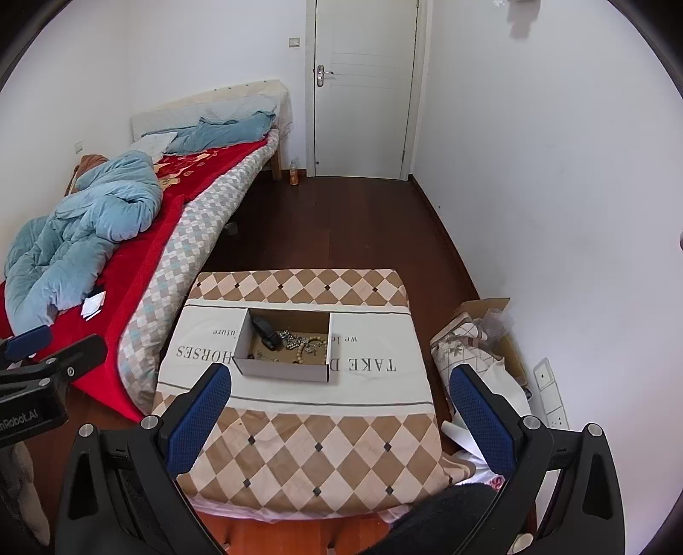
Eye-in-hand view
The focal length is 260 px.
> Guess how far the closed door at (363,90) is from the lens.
1.67 m
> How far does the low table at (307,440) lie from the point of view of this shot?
0.41 m
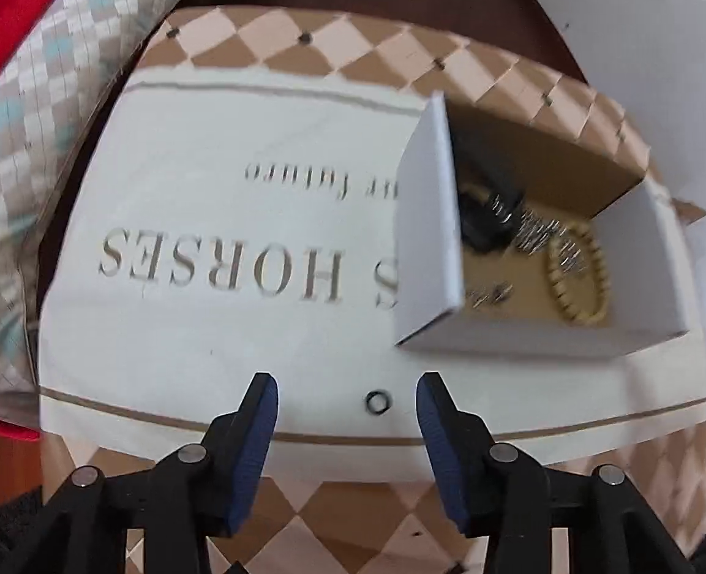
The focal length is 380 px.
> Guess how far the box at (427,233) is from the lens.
0.17 m
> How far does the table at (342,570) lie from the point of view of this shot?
0.16 m
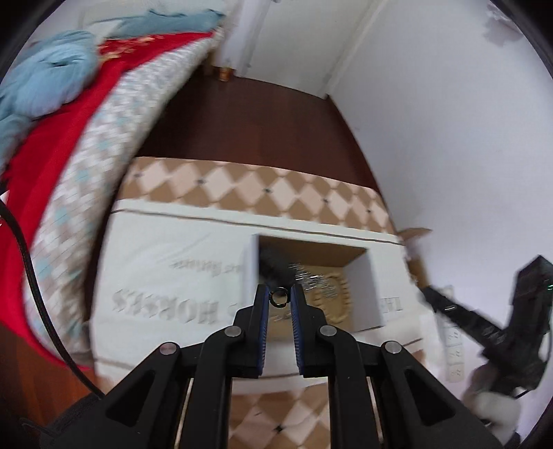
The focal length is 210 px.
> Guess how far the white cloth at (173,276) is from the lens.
0.26 m
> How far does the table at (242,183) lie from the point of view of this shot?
0.37 m
